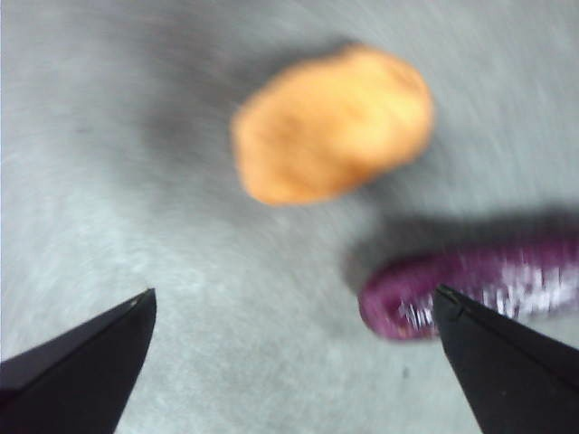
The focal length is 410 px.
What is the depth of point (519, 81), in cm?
19.9
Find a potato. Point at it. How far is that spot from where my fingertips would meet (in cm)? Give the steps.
Where the fingertips would meet: pixel (296, 300), depth ≈ 13.3 cm
Potato: pixel (332, 124), depth ≈ 17.2 cm
Ahead = object depth - fingertip depth = 17.2 - 13.3 = 3.9 cm
Right of the fingertips ≈ 1.5 cm
Down from the fingertips ≈ -6.6 cm
Total distance = √(ahead² + right² + down²) = √(3.9² + 1.5² + (-6.6)²) = 7.8 cm
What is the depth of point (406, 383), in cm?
22.6
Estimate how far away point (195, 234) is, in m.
0.252
